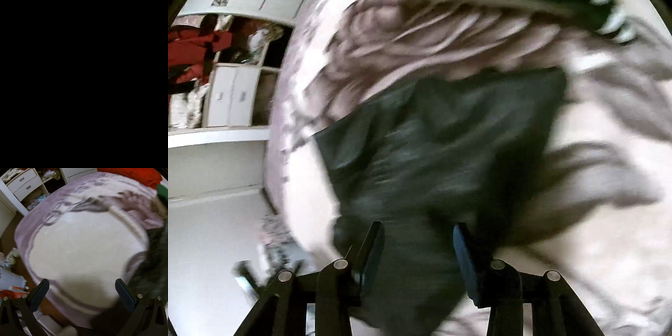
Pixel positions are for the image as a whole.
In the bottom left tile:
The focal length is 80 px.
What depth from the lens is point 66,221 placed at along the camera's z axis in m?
0.298

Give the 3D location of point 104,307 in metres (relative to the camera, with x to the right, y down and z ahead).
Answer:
(0.057, 0.153, 0.173)

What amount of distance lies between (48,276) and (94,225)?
232mm

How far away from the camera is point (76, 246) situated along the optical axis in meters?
0.247

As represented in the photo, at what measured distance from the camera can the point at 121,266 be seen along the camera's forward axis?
208 mm

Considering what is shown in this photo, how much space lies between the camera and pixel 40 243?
28.6 cm

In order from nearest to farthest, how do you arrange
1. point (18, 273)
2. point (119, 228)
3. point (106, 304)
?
point (106, 304) < point (119, 228) < point (18, 273)

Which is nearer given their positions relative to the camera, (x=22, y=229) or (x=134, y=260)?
(x=134, y=260)

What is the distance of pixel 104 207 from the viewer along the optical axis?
0.299 m

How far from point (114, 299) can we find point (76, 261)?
0.159m

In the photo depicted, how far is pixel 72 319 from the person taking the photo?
0.169m

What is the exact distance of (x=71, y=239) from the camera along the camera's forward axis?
25.9cm

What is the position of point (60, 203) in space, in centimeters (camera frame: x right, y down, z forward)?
(-13.5, -27.8, 37.6)

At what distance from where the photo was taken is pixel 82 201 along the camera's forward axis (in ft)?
1.132

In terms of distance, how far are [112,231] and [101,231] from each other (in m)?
0.037

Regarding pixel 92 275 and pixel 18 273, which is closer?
pixel 92 275

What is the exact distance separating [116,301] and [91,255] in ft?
0.503
